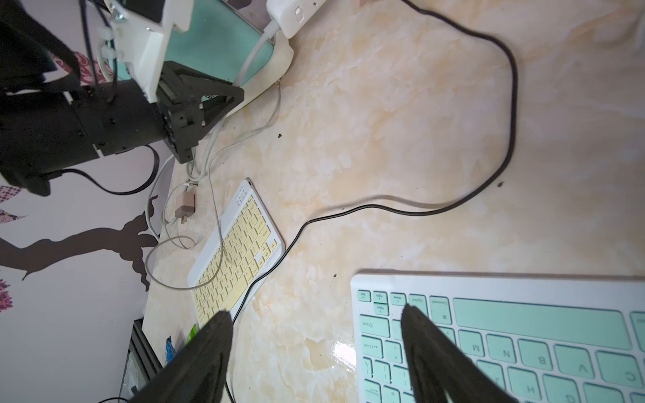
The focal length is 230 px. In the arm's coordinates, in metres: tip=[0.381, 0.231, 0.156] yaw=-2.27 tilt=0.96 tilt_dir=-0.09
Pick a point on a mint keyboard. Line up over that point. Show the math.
Mint keyboard: at (552, 338)
Going straight down, the gripper lands at: (414, 292)
Offset right in the image ≈ 0.083 m
Offset up in the image ≈ -0.019 m
Image right, in the arm's axes = (cos(yaw), sin(yaw)) = (cos(-2.27), sin(-2.27)) = (-0.644, -0.765)
Image up, in the arm's axes = (-sin(yaw), cos(yaw)) = (0.765, -0.644)
Move = offset right × image right + offset up × image up = 0.083 × (-0.644, -0.765) + (-0.019) × (0.765, -0.644) = (-0.068, -0.051) m
Goal = tip + move = (0.381, 0.231) + (-0.068, -0.051) = (0.313, 0.180) m
Distance to move = √((-0.068)² + (-0.051)²) = 0.085 m
Lined up to begin with (within 0.02 m)? 0.085 ≥ 0.02, so no
